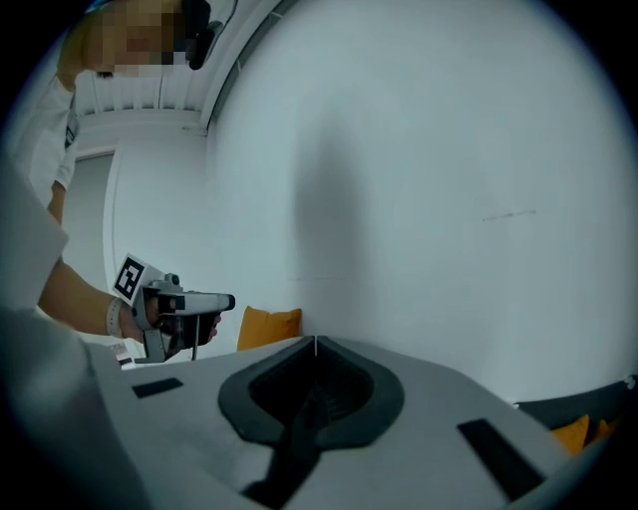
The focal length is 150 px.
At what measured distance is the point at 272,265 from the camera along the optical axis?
0.562 metres

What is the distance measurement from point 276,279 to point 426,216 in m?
0.506

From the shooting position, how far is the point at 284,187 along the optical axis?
0.453 metres

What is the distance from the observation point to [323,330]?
43.7 centimetres

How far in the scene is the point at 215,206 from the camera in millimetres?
1036

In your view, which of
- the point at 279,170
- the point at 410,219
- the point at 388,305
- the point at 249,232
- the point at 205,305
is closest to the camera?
the point at 205,305

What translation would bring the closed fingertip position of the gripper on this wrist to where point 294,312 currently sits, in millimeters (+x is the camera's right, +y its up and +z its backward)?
(-80, -140, -387)

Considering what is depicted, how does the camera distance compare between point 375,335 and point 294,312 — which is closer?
point 375,335

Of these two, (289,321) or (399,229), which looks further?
(289,321)

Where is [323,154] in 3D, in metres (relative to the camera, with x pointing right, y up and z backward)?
(0.009, 0.252, -0.333)

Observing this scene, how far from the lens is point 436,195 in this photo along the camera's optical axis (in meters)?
0.197

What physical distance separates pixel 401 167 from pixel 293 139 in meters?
0.346

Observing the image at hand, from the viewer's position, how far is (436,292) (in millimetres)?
220

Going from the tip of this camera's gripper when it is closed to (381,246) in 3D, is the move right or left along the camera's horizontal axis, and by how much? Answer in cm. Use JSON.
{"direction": "right", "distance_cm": 12.7}

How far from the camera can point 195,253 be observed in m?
1.054

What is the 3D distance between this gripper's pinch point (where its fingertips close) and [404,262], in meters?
0.223

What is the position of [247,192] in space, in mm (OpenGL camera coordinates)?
(-335, 294, -630)

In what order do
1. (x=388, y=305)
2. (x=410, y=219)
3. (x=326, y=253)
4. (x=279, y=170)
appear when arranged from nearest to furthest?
(x=410, y=219), (x=388, y=305), (x=326, y=253), (x=279, y=170)

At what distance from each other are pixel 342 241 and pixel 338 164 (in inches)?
7.02

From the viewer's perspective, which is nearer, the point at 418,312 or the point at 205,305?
the point at 205,305

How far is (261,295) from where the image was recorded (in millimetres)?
658

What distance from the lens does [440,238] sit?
0.206 meters

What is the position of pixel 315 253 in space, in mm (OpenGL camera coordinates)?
(-12, 7, -409)

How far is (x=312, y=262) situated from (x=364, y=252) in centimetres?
16.3

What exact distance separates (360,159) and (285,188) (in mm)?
263

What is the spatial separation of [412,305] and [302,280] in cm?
31.2

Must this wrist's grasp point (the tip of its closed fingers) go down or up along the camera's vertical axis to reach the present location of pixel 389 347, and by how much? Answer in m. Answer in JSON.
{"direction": "down", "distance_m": 0.157}
